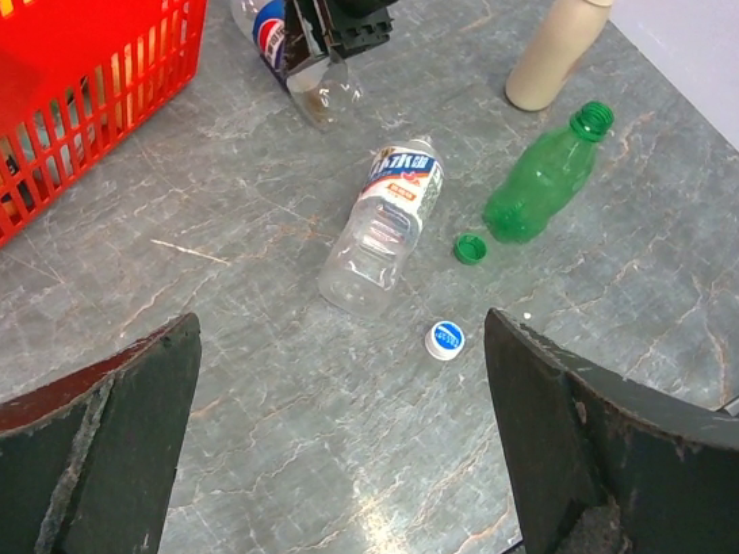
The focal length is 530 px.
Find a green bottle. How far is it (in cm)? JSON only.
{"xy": [555, 165], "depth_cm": 44.5}
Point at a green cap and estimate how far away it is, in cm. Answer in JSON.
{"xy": [471, 249], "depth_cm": 51.4}
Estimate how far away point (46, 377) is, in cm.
37.3
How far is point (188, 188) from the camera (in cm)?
48.2
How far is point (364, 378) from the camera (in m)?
0.43
